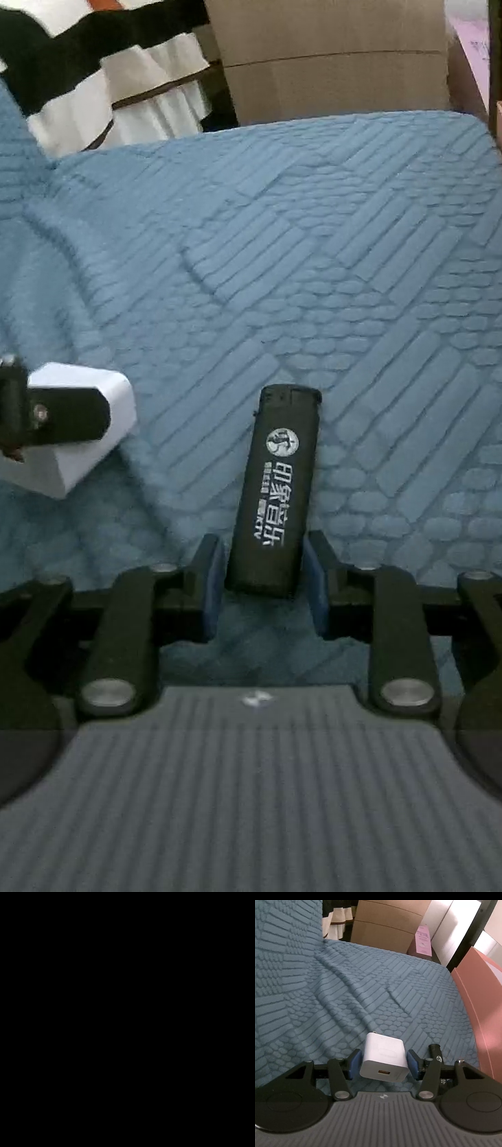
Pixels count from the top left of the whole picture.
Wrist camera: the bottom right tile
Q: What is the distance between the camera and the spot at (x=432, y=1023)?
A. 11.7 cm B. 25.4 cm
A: B
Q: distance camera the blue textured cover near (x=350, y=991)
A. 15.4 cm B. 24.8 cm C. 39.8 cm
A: B
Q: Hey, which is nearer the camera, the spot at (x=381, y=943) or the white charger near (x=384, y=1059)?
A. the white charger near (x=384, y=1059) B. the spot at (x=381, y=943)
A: A
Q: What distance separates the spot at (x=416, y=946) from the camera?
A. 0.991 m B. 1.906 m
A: A
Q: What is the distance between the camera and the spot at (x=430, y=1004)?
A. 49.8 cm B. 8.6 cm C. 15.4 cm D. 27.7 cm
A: D
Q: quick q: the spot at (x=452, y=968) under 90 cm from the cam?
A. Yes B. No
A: A
